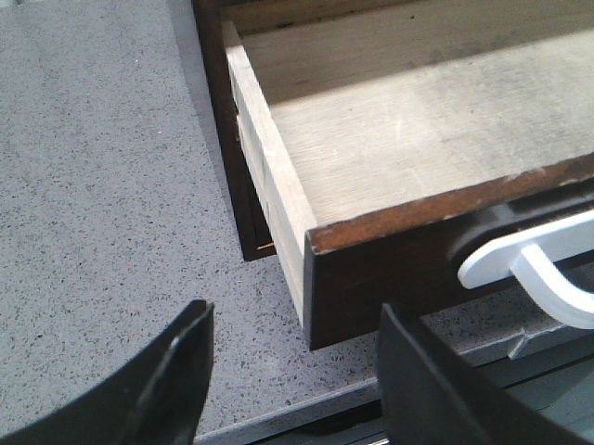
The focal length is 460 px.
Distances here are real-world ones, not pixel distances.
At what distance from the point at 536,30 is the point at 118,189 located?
13.99 inches

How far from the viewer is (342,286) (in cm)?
15.5

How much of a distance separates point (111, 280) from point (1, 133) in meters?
0.229

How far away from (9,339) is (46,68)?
33.8cm

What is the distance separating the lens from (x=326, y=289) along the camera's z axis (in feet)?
0.502

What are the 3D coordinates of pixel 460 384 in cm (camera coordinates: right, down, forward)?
(2.8, 3.1, 7.8)

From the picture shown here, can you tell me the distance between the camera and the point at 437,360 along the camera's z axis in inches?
3.38

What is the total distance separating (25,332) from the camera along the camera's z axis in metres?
0.321

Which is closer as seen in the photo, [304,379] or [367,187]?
[367,187]

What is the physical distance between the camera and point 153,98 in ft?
1.602

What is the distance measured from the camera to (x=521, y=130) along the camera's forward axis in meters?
0.272

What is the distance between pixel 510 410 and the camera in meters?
0.071

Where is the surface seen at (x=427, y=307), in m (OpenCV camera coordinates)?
(0.054, 0.043, 0.191)

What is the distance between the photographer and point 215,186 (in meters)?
0.406

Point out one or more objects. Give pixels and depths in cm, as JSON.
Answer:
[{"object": "drawer", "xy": [389, 269], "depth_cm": 15.5}, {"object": "white curved handle", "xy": [528, 264], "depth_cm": 16.1}]

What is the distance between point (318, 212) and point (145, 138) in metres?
0.271

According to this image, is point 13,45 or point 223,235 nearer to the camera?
point 223,235

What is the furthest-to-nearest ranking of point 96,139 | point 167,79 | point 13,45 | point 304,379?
point 13,45
point 167,79
point 96,139
point 304,379
